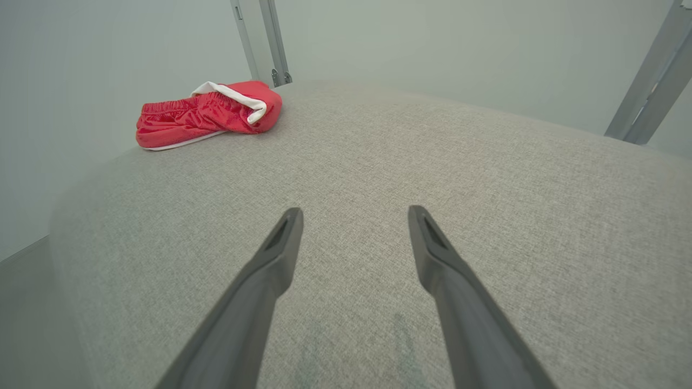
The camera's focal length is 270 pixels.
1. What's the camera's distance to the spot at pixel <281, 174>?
around 26.7 cm
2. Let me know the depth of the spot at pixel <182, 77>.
around 76.7 cm
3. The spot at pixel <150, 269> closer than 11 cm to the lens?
no
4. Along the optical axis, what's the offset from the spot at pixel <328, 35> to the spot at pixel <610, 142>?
around -53.8 cm
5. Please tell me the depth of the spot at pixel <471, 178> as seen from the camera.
around 23.1 cm
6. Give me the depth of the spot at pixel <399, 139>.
around 29.3 cm
